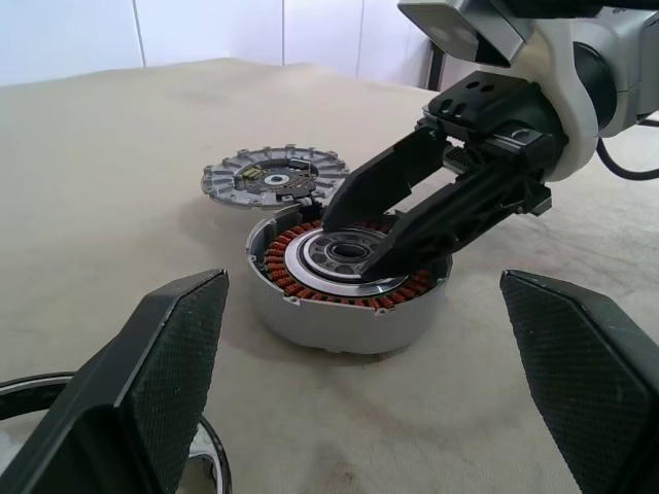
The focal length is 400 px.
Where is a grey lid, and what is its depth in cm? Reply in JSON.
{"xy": [269, 177], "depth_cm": 27.1}
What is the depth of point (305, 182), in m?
0.261
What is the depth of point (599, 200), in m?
0.335
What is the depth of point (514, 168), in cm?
16.2
